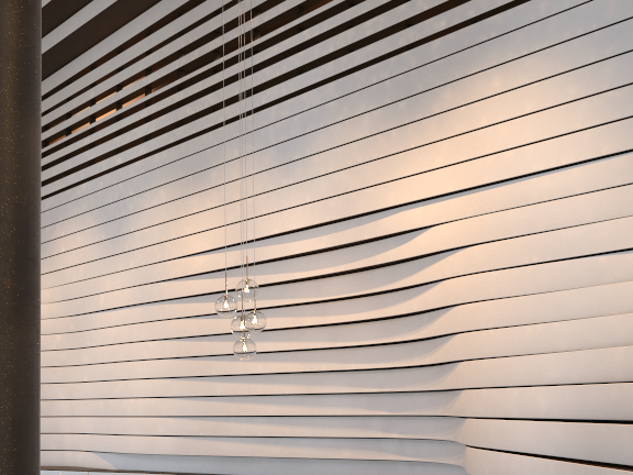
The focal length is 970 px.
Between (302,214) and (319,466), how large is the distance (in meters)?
2.20

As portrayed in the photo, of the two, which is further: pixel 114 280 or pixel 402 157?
pixel 114 280

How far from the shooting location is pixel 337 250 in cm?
733

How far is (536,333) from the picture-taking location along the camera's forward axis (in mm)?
5565

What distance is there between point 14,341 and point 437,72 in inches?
157

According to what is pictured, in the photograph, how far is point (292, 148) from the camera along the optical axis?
7639mm

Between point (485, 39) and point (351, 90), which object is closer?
point (485, 39)

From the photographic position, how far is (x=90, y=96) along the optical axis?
10.6 metres

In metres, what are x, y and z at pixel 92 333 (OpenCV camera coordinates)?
(-2.32, 0.99, 9.89)

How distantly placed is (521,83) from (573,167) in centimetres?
66

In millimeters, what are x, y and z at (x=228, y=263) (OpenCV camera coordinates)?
(-752, 220, 8221)

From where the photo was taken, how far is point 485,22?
629 cm

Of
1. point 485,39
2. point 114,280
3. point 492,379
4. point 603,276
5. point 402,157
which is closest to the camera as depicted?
point 603,276

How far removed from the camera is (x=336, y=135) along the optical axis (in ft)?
23.8

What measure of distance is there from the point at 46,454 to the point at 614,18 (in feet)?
23.9

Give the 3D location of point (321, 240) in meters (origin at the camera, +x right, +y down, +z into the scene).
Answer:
(0.04, 0.02, 7.36)

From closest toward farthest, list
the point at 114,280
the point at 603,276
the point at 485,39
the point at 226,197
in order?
the point at 603,276 → the point at 485,39 → the point at 226,197 → the point at 114,280

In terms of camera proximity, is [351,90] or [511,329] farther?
[351,90]

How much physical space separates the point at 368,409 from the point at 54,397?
4.15m

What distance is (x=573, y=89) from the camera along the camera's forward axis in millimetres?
5729

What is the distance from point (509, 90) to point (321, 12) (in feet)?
6.71

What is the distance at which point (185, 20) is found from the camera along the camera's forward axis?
9.22 meters

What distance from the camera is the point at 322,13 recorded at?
7626 millimetres
